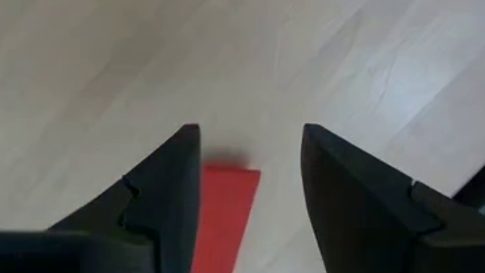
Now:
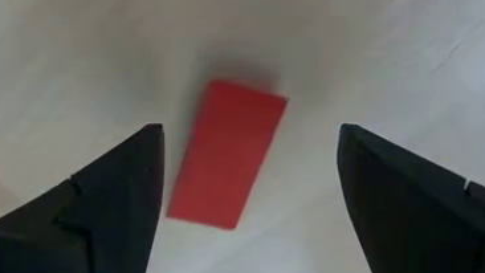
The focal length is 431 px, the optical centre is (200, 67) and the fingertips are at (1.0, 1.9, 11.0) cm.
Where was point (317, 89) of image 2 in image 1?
[279, 158]
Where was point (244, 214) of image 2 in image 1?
[235, 269]
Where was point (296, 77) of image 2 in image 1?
[263, 151]
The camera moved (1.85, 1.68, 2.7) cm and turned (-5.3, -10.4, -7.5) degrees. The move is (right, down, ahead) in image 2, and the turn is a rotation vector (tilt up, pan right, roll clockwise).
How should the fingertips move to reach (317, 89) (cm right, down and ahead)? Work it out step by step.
Same point in image 1: (279, 158)
Lens distortion: small
Corrected for the turn = (279, 158) rotated by (5.3, 10.4, 7.5) degrees = (351, 135)
Parallax in y = 135 - 89 = 46 px
Pixels from centre = 135 - 67 = 68 px
Depth = (focal length * move down - pixels from centre * move ahead) / parallax = (431 * 1.68 - 68 * 2.7) / 46 = (724.08 - 183.6) / 46 = 540.48 / 46 = 11.7 cm
Right of the camera = (x - centre x) * depth / focal length = (317 - 200) * 11.7 / 431 = 3.2 cm
Down from the camera = (y - centre y) * depth / focal length = (89 - 67) * 11.7 / 431 = 0.6 cm
From the fingertips = (right, down, depth) - fingertips = (3.2, 0.6, 11.7) - (1.0, 1.9, 11.0) = (2.2, -1.3, 0.7) cm
Between the fingers? maybe
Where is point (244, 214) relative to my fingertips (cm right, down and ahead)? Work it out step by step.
Same point in image 1: (235, 269)
Lens distortion: small
Corrected for the turn = (235, 269) rotated by (5.3, 10.4, 7.5) degrees = (288, 235)
Parallax in x = 288 - 244 = 44 px
Pixels from centre = 288 - 200 = 88 px
Depth = (focal length * move right - pixels from centre * move ahead) / parallax = (431 * 1.85 - 88 * 2.7) / 44 = (797.35 - 237.6) / 44 = 559.75 / 44 = 12.7 cm
Right of the camera = (x - centre x) * depth / focal length = (244 - 200) * 12.7 / 431 = 1.3 cm
Down from the camera = (y - centre y) * depth / focal length = (214 - 67) * 12.7 / 431 = 4.3 cm
From the fingertips = (right, down, depth) - fingertips = (1.3, 4.3, 12.7) - (1.0, 1.9, 11.0) = (0.3, 2.4, 1.7) cm
Between the fingers? no
